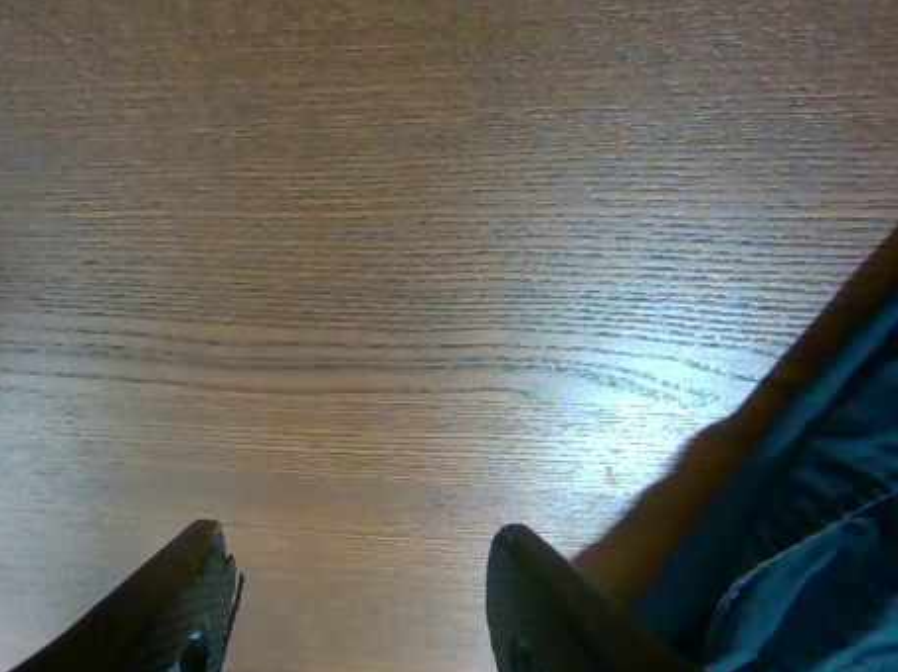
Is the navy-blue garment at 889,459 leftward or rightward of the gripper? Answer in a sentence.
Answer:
To grasp the navy-blue garment at 889,459, the jaws have to slide right.
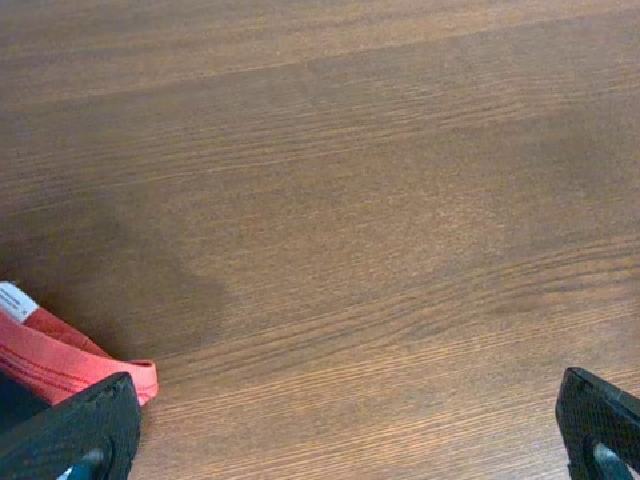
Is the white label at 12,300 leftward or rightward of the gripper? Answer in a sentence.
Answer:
To grasp the white label at 12,300, the jaws have to slide left.
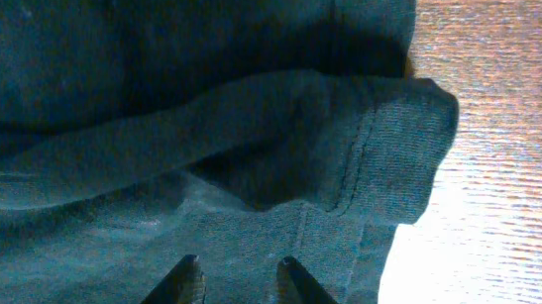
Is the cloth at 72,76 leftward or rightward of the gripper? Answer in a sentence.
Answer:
To grasp the cloth at 72,76, the jaws have to slide left.
